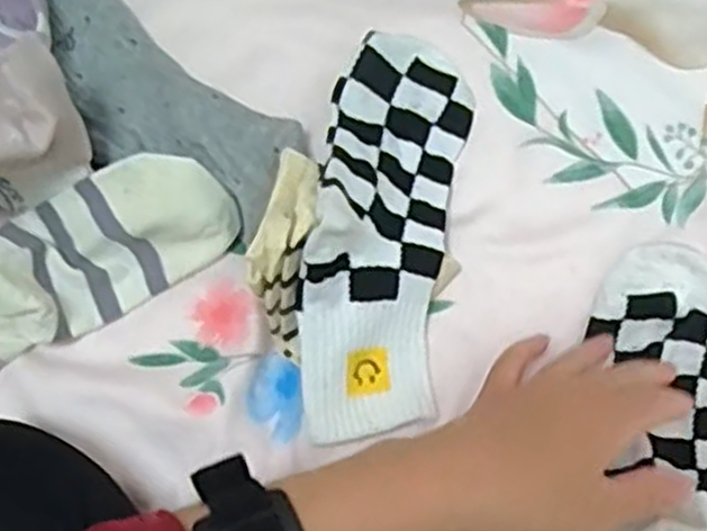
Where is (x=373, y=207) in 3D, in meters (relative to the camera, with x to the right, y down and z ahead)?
(0.010, -0.029, 0.441)

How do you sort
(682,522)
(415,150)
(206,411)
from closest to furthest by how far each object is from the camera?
(682,522) < (206,411) < (415,150)

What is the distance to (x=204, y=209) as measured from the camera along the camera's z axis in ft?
1.490

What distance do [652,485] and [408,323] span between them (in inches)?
5.76

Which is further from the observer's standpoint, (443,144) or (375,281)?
(443,144)

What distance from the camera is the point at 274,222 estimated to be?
1.361 ft

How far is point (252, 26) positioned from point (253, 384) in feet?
0.690

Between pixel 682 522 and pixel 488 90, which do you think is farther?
pixel 488 90

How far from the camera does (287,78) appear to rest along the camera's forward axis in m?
0.503

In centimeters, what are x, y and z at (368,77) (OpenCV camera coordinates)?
(0.8, -10.3, 48.6)

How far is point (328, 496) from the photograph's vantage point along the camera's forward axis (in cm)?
31.6

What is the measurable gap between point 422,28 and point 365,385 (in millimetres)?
210

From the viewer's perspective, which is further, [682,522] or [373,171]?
[373,171]

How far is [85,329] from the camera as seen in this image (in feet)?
1.503

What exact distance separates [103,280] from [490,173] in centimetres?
22.1

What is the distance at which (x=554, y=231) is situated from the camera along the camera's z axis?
479 millimetres

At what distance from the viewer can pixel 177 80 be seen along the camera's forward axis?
48.5 cm

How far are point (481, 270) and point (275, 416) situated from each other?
0.450 ft

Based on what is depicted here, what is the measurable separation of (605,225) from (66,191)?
290mm

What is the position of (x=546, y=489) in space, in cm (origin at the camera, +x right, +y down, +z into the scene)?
(7.5, 8.7, 32.8)

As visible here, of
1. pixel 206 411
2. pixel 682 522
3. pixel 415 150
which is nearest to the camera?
pixel 682 522

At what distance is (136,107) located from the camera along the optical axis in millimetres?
481

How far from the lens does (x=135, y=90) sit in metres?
0.487
